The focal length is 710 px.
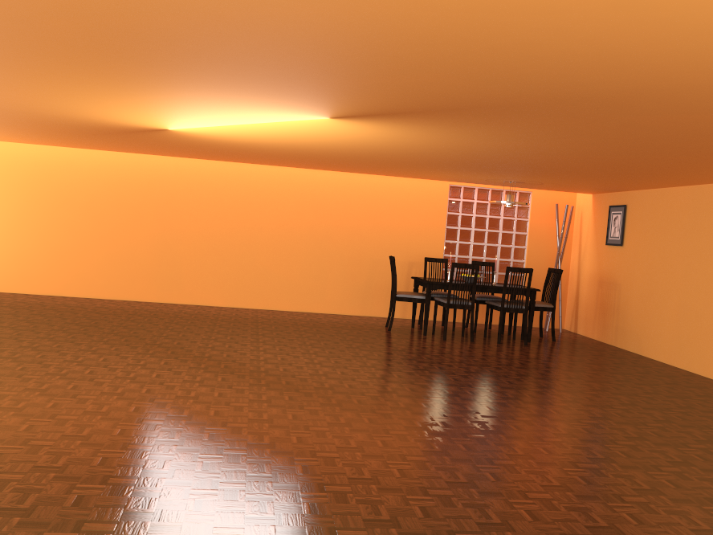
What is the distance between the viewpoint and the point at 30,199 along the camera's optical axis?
8.20m

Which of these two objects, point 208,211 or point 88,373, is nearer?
point 88,373

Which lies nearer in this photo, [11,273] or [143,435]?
[143,435]

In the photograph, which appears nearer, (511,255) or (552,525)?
(552,525)

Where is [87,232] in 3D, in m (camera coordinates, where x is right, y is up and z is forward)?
(-3.17, 0.41, 8.31)

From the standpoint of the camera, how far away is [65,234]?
828 cm

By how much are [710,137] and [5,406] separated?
4.07 metres

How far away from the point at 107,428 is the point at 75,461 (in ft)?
1.58

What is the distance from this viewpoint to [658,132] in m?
4.00

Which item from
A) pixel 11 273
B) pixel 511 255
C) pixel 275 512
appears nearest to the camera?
pixel 275 512

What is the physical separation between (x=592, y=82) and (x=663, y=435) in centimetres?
227

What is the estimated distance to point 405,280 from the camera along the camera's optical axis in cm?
890

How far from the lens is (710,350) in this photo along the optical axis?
6333mm

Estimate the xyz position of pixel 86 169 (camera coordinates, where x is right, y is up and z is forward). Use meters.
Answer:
(-3.17, 1.15, 8.27)

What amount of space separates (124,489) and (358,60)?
1.89m

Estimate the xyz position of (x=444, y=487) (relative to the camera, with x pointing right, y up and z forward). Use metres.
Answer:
(0.37, -0.91, 2.98)

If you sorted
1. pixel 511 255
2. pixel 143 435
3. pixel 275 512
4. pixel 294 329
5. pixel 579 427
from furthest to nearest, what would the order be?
pixel 511 255, pixel 294 329, pixel 579 427, pixel 143 435, pixel 275 512

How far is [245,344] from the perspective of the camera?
607cm

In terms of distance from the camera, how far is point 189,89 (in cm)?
377

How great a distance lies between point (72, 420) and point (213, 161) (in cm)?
542

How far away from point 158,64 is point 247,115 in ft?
4.34

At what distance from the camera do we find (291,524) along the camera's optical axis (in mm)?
2476

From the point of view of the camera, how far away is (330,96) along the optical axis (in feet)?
12.0
